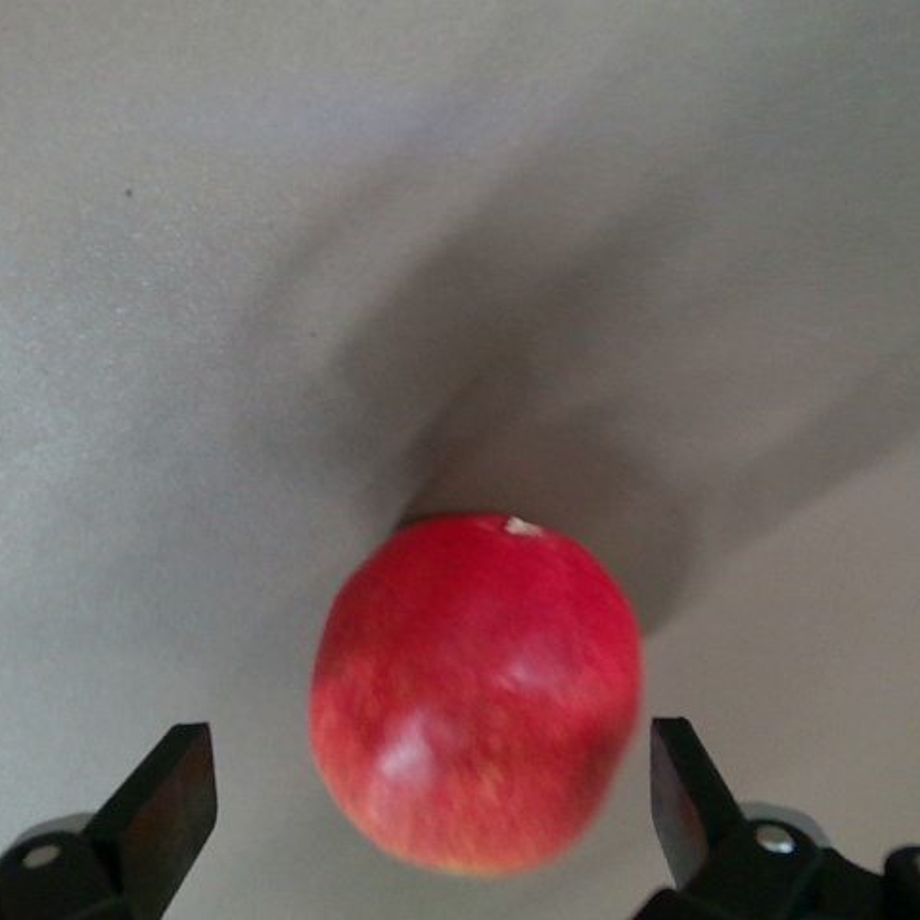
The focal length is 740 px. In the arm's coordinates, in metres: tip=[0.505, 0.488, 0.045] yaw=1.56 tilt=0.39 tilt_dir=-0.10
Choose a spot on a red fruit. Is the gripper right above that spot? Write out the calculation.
Red fruit: at (474, 685)
Where the gripper would land: (432, 733)
Gap right in the picture: about 0.010 m
Gap up in the picture: about 0.029 m
Picture right, in the arm's axes = (cos(yaw), sin(yaw)) = (cos(1.56), sin(1.56)) = (0.011, 1.000)
Picture up, in the arm's axes = (-sin(yaw), cos(yaw)) = (-1.000, 0.011)
Move = gap right * picture right + gap up * picture up = 0.010 * (0.011, 1.000) + 0.029 * (-1.000, 0.011) = (-0.029, 0.010) m
Goal = tip + move = (0.505, 0.488) + (-0.029, 0.010) = (0.476, 0.498) m
Length of the move = sqrt((-0.029)^2 + 0.010^2) = 0.031 m
Lined up (within 0.02 m)? 0.031 >= 0.02, so no
